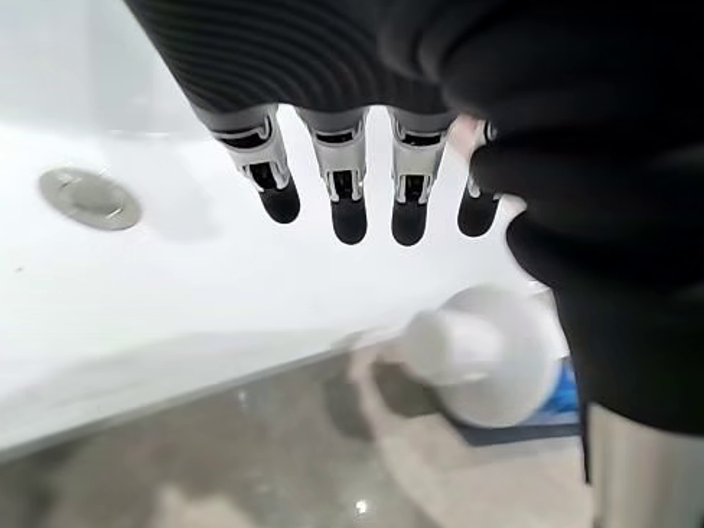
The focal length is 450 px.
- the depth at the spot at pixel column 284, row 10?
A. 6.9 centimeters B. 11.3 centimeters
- A
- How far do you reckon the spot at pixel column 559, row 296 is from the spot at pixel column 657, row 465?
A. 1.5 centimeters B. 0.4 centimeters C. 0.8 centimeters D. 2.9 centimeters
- D
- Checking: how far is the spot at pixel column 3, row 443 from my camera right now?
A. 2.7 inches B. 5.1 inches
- B
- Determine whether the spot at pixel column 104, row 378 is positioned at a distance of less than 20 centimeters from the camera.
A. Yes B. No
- A
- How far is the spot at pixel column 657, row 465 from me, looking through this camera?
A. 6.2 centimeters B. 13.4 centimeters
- A
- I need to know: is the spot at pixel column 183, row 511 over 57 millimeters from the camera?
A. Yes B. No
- A
